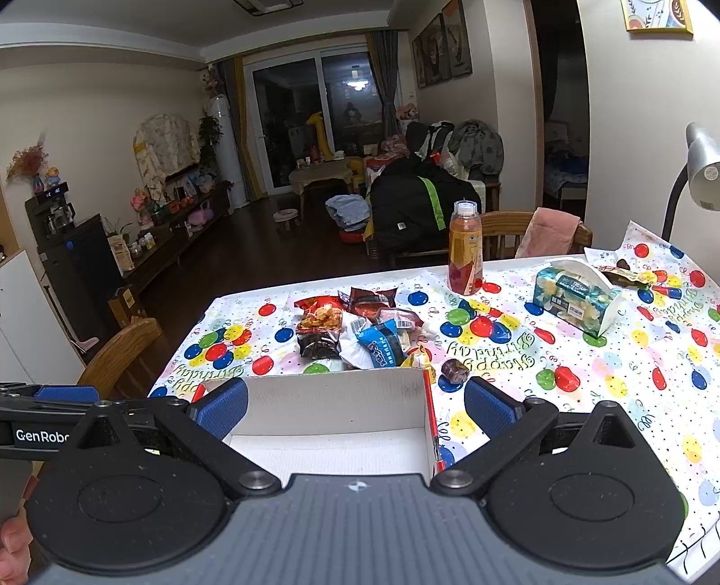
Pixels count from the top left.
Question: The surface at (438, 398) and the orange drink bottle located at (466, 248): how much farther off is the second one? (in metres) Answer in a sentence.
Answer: The depth offset of the orange drink bottle located at (466, 248) relative to the surface at (438, 398) is 0.161 m.

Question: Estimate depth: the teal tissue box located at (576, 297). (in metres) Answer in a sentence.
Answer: From the viewpoint of this photo, the teal tissue box located at (576, 297) is 0.506 m away.

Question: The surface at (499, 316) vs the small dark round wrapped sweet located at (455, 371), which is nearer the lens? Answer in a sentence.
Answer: Looking at the surface at (499, 316) and the small dark round wrapped sweet located at (455, 371), what sits nearer the lens is the small dark round wrapped sweet located at (455, 371).

